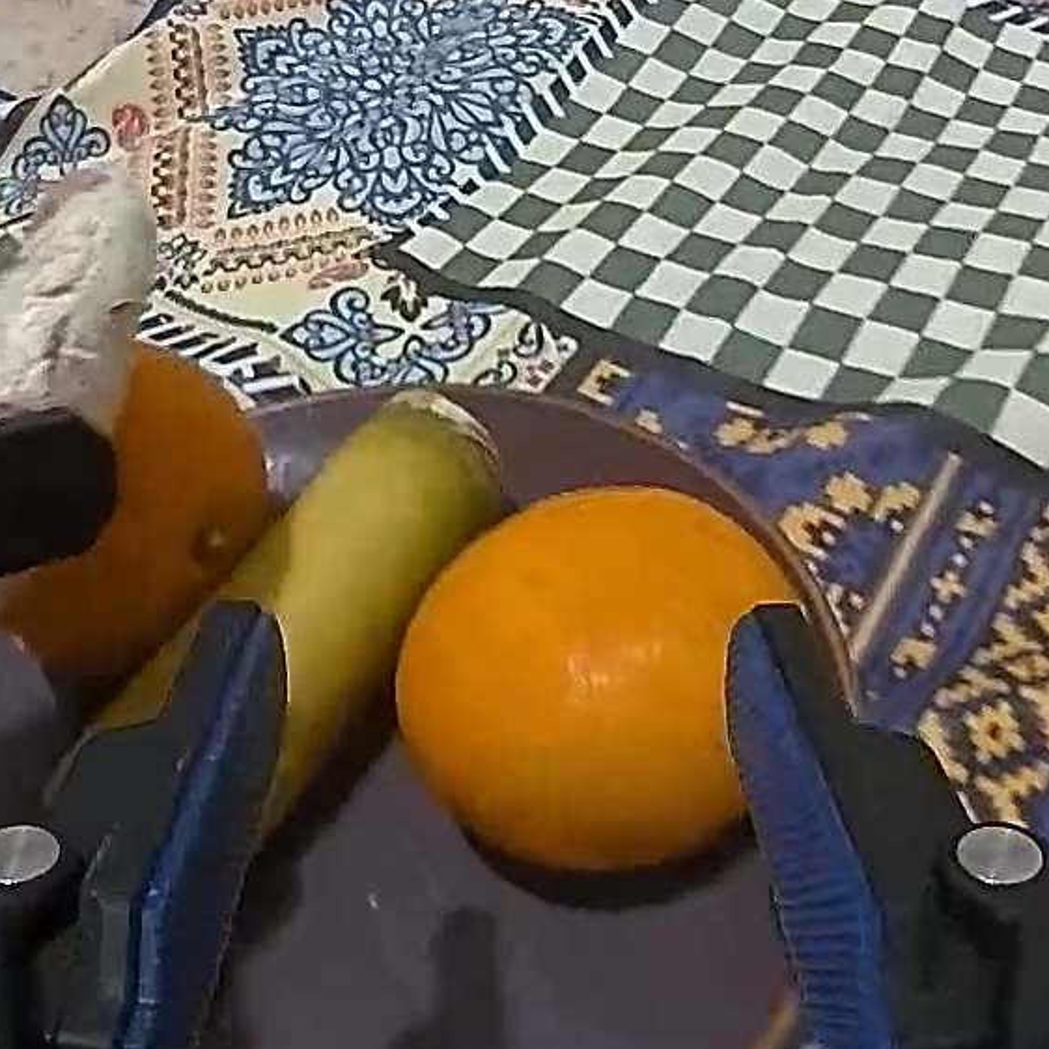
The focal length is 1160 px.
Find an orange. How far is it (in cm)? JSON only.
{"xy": [588, 671], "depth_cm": 15.7}
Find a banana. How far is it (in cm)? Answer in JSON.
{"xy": [374, 540], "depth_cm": 19.9}
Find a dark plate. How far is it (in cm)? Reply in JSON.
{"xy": [532, 988], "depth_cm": 16.0}
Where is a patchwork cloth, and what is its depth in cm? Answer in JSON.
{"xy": [906, 204], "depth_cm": 30.5}
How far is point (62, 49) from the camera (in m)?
0.87
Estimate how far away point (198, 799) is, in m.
0.09
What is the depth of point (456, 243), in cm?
33.0
